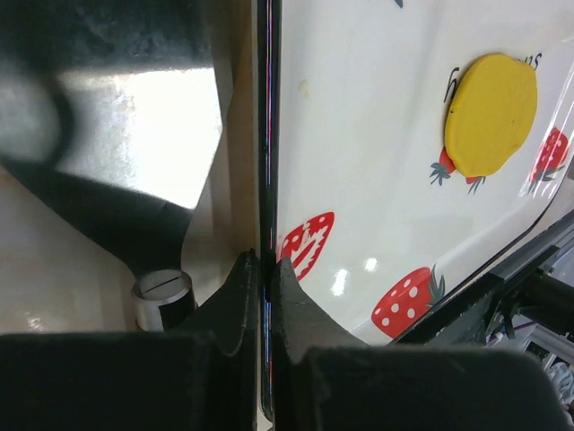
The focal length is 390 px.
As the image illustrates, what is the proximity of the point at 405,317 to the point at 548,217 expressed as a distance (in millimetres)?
319

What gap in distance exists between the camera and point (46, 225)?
0.311ft

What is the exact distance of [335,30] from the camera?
0.430ft

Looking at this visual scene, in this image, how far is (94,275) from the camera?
11.0cm

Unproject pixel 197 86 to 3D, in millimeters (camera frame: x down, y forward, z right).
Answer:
(-36, 106, -25)

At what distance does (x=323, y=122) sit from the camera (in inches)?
5.76

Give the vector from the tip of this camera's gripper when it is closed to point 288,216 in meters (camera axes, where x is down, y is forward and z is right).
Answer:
(-0.019, 0.007, 0.009)

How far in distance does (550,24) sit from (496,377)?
293 millimetres

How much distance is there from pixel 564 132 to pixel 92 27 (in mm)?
435

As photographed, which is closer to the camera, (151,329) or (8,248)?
(8,248)

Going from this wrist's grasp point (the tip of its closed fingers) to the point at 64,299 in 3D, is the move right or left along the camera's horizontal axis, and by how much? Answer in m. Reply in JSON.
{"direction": "left", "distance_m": 0.055}

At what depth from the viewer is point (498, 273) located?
455 millimetres

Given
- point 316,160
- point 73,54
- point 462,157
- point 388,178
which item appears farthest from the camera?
point 462,157

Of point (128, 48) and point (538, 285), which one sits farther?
point (538, 285)

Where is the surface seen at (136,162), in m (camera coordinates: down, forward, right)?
(-0.014, 0.102, -0.041)

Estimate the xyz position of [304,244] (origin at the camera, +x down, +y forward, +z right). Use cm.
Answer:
(1.3, 17.1, 0.7)

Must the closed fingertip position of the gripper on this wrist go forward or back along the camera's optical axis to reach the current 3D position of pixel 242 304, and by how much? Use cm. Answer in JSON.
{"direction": "back", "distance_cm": 5.6}

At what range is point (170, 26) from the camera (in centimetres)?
9.4

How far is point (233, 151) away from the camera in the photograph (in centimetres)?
12.4

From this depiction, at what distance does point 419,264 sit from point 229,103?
0.663 ft

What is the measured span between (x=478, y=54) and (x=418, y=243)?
11.5cm

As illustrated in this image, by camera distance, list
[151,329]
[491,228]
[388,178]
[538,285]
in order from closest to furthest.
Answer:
[151,329] → [388,178] → [491,228] → [538,285]

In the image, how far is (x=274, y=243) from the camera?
139 millimetres

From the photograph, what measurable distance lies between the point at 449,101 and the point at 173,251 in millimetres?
162

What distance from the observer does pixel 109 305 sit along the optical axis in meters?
0.118

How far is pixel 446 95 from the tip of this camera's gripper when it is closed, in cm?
12.9

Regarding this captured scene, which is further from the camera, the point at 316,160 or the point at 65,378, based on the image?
the point at 316,160
